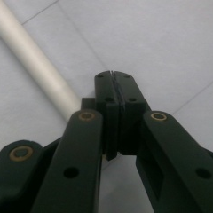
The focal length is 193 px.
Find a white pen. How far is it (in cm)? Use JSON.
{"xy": [30, 55], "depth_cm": 10.7}
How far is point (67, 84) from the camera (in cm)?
10.7
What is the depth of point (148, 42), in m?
0.112
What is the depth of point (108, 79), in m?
0.095
